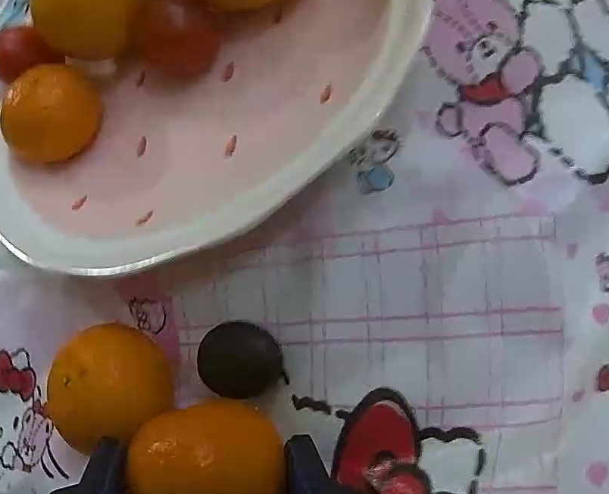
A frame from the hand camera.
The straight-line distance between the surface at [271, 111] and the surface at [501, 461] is 125 mm.
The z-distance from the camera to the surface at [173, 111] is 171 mm.
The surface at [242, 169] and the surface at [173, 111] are 46 mm apart.
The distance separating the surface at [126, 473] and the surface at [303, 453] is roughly 44 mm.
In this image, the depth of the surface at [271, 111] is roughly 154 mm.
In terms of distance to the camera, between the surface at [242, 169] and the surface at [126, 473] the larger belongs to the surface at [242, 169].
